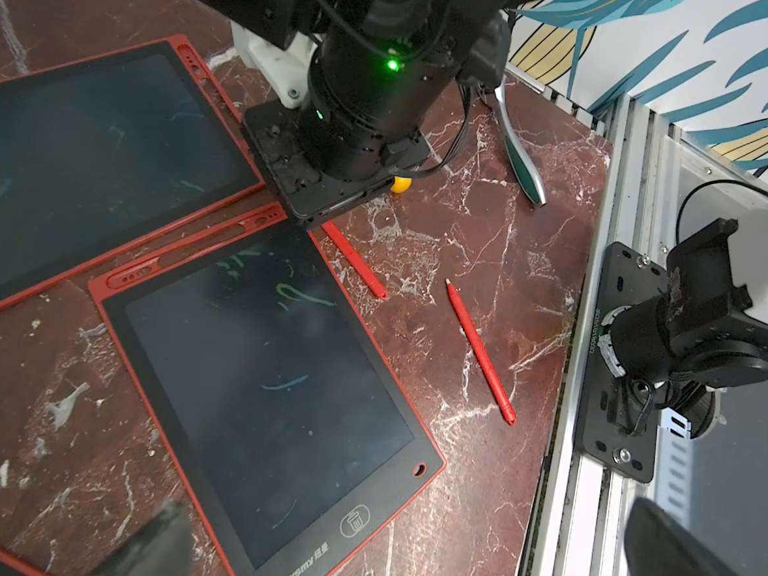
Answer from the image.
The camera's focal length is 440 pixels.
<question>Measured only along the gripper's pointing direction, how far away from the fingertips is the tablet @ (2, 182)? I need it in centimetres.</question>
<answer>21.3</answer>
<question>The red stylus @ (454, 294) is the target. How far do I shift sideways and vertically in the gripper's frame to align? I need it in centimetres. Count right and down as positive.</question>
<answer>[+4.0, +9.4]</answer>
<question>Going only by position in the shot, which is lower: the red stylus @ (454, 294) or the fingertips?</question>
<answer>the fingertips</answer>
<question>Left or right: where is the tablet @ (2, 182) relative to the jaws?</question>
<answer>left</answer>
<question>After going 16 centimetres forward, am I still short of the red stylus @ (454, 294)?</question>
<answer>yes</answer>
